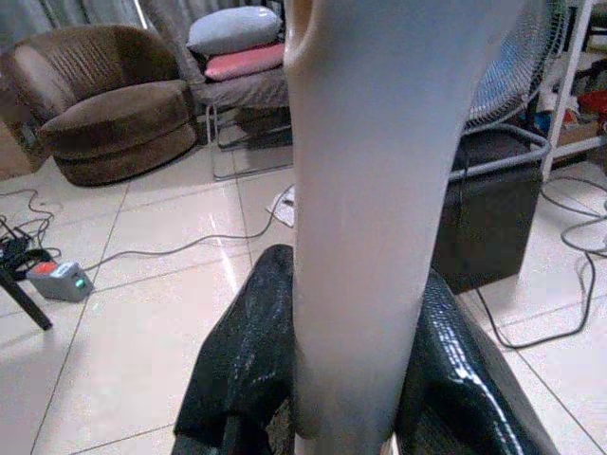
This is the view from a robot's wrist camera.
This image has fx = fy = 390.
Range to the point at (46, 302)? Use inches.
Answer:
I'd say 45.8 in.
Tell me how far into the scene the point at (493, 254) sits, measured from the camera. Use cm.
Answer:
It's roughly 91.0 cm from the lens.
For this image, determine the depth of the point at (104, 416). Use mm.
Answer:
The depth is 841 mm.
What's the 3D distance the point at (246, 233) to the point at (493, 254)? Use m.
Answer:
Somewhere around 0.743 m.
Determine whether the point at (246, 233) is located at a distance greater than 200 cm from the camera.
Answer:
no
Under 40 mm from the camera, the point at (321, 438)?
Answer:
no
